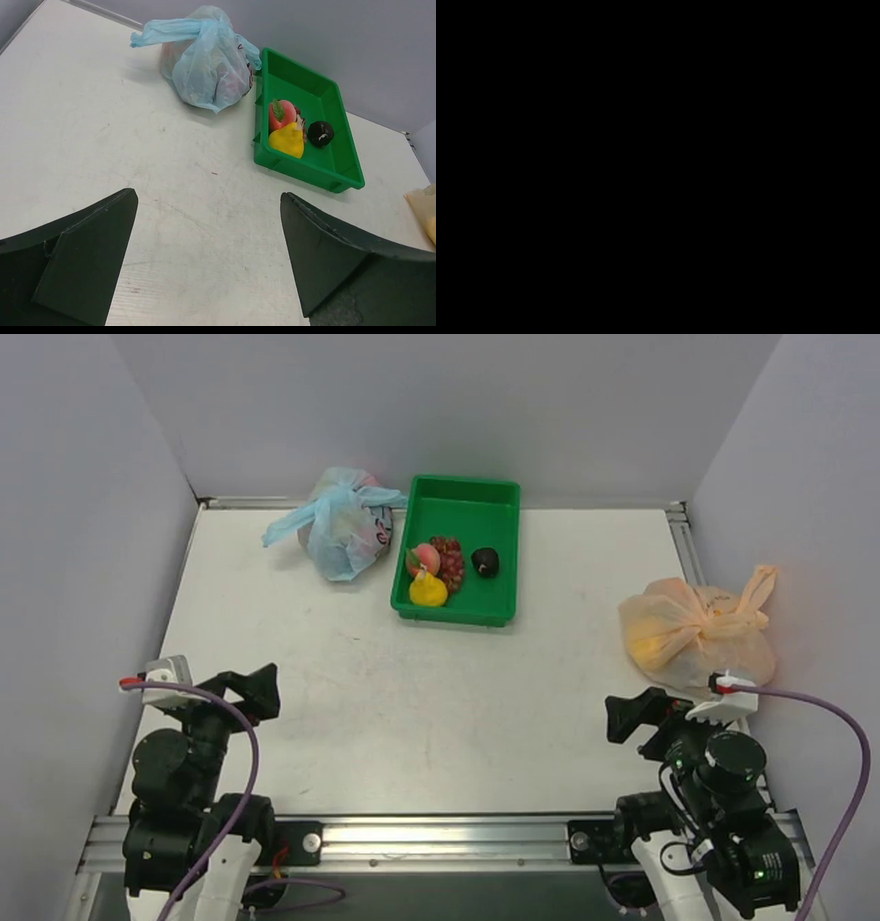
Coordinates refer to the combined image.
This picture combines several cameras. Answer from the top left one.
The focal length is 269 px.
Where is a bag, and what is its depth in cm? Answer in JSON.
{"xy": [208, 68], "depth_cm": 50.1}
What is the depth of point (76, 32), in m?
0.54
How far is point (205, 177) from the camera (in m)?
0.48
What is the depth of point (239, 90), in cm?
53.0
